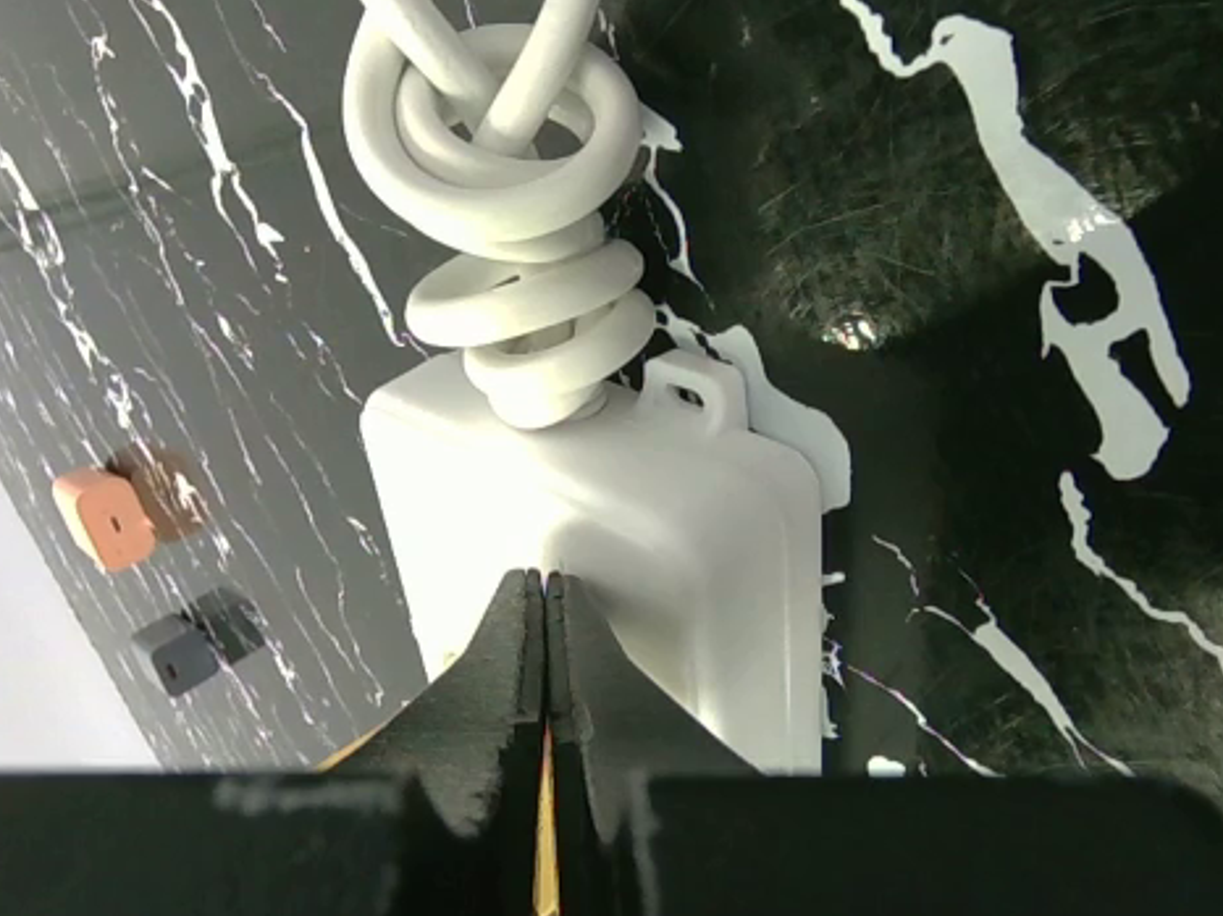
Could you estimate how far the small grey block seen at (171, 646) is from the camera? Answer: 49.4 cm
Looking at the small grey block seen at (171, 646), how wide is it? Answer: 2.9 cm
